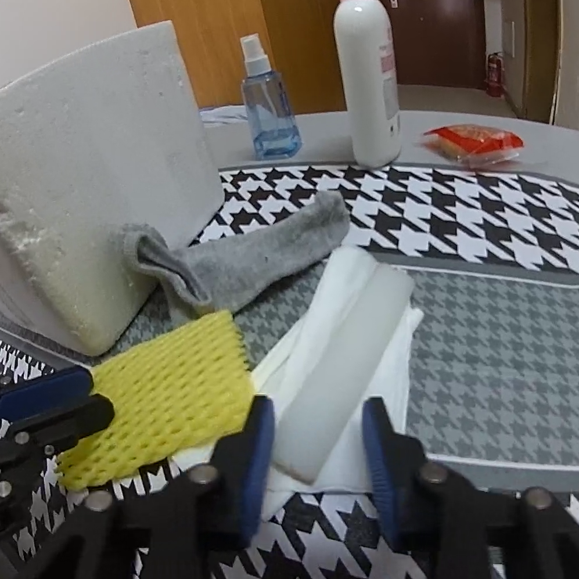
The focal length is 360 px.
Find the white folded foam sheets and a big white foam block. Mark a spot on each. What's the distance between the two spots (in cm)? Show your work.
White folded foam sheets: pixel (346, 361), depth ≈ 14.5 cm
Big white foam block: pixel (73, 198), depth ≈ 14.5 cm
Offset across the image ≈ 15.9 cm
Depth offset = 14.5 − 14.5 = 0.0 cm
Straight-line distance = √(offset across the image² + depth offset²) = √(15.9² + 0.0²) = 15.9 cm
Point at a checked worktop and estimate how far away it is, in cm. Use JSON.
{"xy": [549, 338], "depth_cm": 14.6}
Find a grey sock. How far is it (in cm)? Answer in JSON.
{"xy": [247, 262], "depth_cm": 19.2}
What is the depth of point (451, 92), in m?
2.742
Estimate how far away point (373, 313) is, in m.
0.158
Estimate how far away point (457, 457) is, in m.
0.122
